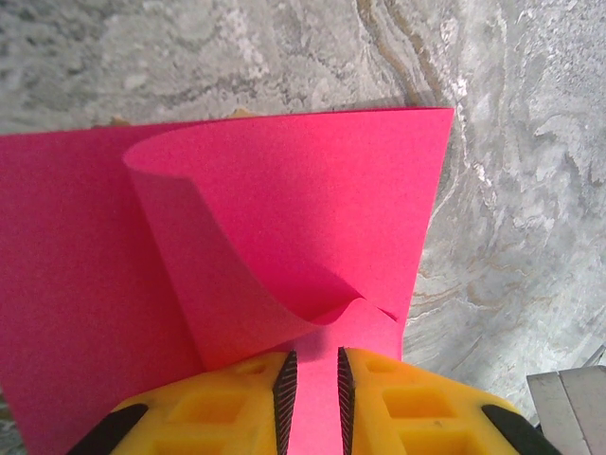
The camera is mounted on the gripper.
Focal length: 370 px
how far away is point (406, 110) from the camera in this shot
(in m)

0.082 m.

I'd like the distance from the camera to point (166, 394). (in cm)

6.5 cm.

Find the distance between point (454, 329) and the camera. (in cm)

15.4 cm.

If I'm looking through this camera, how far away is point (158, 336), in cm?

6.5 cm.

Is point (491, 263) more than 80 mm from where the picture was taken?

Yes.

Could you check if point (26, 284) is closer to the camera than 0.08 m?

Yes.

